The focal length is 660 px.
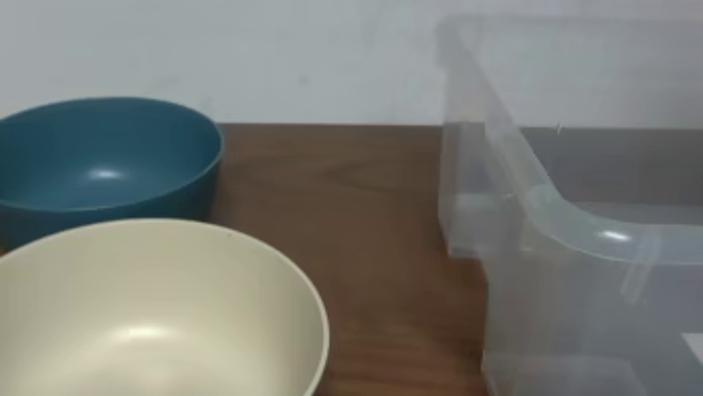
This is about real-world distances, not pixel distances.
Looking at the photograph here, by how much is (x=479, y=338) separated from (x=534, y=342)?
0.113 metres

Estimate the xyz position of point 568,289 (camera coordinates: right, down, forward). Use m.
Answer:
(0.072, 0.031, 0.232)

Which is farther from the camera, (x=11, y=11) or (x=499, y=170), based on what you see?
(x=11, y=11)

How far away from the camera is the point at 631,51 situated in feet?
1.512

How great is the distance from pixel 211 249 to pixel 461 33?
21.5 centimetres

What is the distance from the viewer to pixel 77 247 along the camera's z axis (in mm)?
311

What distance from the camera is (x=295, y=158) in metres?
0.541

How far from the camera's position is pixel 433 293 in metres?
0.397

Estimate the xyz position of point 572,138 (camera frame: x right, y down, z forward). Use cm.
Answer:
(15.3, -4.1, 48.9)

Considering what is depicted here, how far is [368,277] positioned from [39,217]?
195 mm

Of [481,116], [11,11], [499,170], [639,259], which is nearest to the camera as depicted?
[639,259]

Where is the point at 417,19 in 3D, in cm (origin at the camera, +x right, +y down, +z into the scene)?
(5.2, -14.9, 56.7)

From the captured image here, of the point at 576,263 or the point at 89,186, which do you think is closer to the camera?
the point at 576,263

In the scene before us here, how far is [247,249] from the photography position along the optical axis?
30.9 centimetres

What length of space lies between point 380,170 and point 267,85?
134 millimetres

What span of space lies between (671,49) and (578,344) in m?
0.296

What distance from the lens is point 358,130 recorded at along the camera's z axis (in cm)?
59.8

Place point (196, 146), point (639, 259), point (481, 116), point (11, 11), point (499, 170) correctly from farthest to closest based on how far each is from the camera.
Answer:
point (11, 11) > point (196, 146) > point (481, 116) > point (499, 170) > point (639, 259)

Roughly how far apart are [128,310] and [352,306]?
5.03 inches

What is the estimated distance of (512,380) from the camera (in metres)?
0.280

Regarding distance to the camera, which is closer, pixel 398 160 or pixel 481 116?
pixel 481 116

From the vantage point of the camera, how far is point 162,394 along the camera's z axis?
11.82 inches

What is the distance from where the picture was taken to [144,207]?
1.140 feet
